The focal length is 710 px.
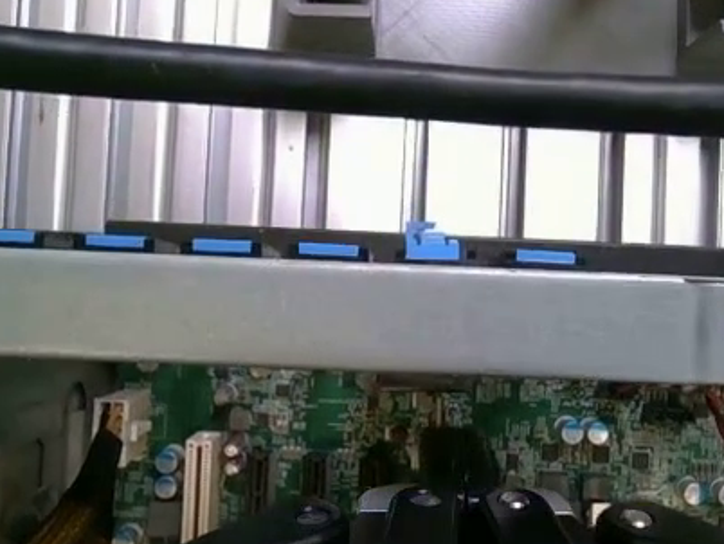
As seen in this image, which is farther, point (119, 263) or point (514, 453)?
point (514, 453)

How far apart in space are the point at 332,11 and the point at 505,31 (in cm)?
7.5

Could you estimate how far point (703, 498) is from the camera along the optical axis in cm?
24.9

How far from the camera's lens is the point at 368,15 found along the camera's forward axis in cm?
23.9

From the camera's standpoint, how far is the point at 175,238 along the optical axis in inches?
10.49

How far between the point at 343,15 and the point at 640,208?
0.453ft

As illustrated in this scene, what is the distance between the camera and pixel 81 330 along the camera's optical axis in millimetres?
111

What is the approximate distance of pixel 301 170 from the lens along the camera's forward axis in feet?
0.923

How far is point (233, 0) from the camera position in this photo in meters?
0.282

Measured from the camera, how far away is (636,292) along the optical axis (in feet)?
0.354

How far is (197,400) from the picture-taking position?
0.265 m

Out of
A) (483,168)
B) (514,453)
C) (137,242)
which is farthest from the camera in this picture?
(483,168)

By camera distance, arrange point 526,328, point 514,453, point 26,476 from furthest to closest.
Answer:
point 514,453
point 26,476
point 526,328

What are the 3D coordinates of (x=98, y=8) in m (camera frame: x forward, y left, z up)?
(0.284, 0.104, 0.105)

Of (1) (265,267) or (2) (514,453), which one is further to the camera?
(2) (514,453)

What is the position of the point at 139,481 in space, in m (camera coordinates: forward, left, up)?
(0.264, 0.081, -0.077)

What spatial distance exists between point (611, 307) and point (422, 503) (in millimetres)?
44

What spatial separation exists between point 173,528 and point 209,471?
0.029 m

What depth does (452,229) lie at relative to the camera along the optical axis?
279 mm

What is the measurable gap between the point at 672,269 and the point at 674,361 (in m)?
0.165

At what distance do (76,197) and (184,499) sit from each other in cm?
12.4

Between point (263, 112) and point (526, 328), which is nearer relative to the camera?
point (526, 328)

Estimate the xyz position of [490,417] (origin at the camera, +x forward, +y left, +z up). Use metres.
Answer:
(0.259, -0.047, -0.053)
